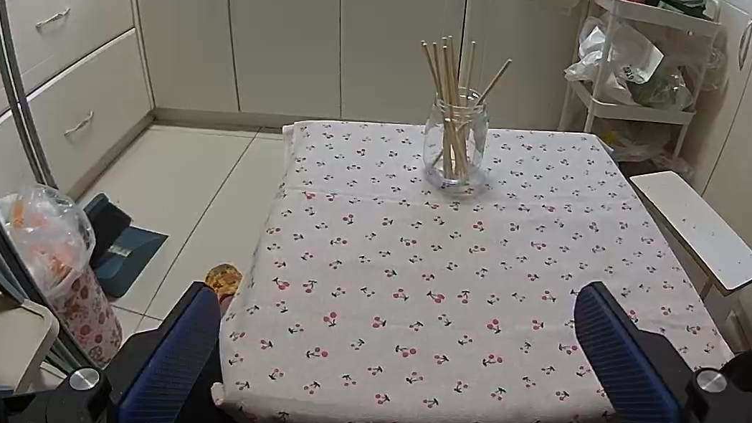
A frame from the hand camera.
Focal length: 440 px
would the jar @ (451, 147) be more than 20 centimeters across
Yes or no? no
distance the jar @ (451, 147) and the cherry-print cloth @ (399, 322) Just about 25.6 centimeters.
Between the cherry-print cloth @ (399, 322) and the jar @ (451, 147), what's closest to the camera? The cherry-print cloth is nearer.
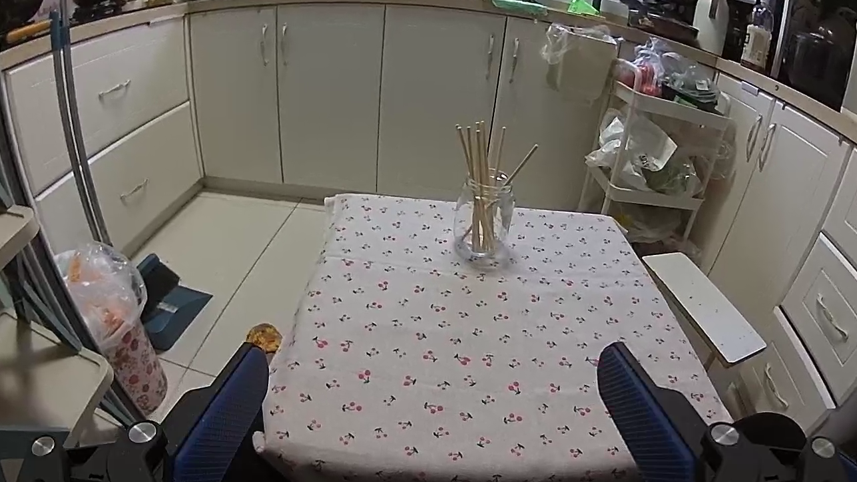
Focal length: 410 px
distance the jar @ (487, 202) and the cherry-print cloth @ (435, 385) Just about 27.1 centimeters.
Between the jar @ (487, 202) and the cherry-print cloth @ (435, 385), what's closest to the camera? The cherry-print cloth is nearer.
